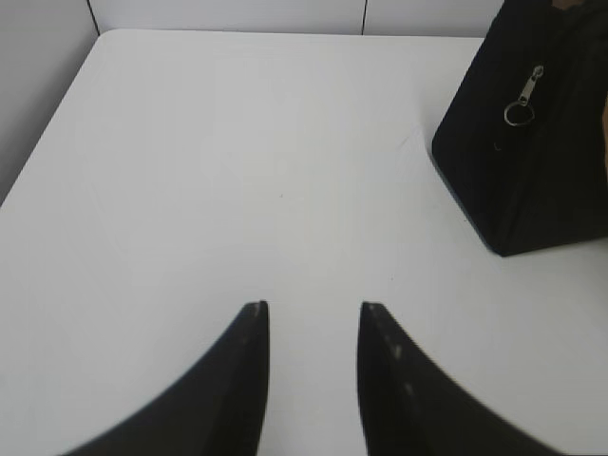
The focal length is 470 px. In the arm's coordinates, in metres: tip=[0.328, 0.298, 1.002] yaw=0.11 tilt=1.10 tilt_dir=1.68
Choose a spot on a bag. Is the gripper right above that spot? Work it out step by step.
Bag: pixel (520, 146)
Where the gripper would land: below the picture
Offset right in the picture ≈ 0.168 m
Offset up in the picture ≈ 0.240 m
Picture right, in the arm's axes = (cos(yaw), sin(yaw)) = (cos(0.11), sin(0.11)) = (0.994, 0.110)
Picture up, in the arm's axes = (-sin(yaw), cos(yaw)) = (-0.110, 0.994)
Move = offset right × picture right + offset up × picture up = 0.168 × (0.994, 0.110) + 0.240 × (-0.110, 0.994) = (0.141, 0.257) m
Goal = tip + move = (0.328, 0.298) + (0.141, 0.257) = (0.469, 0.555) m
Length of the move = √(0.141² + 0.257²) = 0.293 m
Lined up (within 0.02 m)? 0.293 ≥ 0.02, so no
